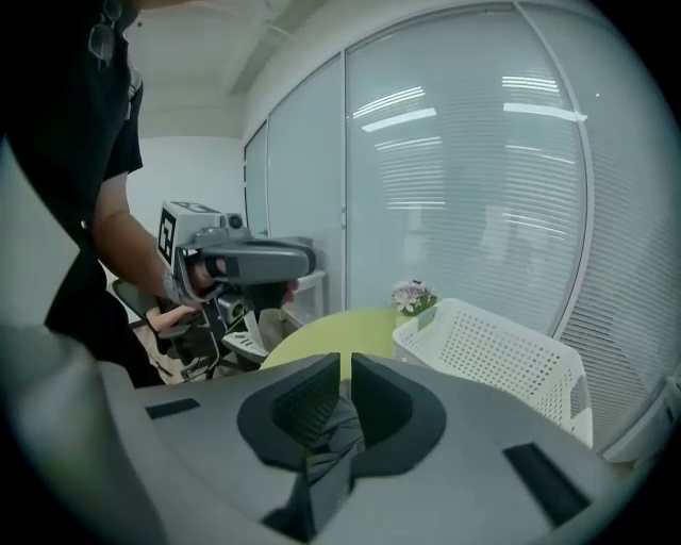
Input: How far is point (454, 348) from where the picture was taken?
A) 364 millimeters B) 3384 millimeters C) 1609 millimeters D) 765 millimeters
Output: A
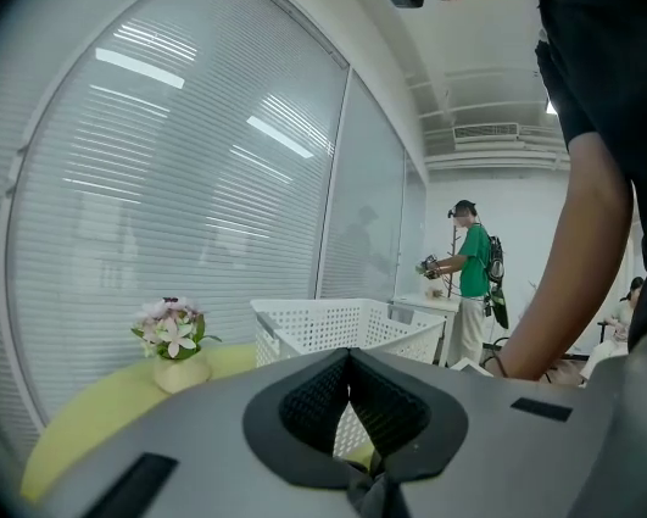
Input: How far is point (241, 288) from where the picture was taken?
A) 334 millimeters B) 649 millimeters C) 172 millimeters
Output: B
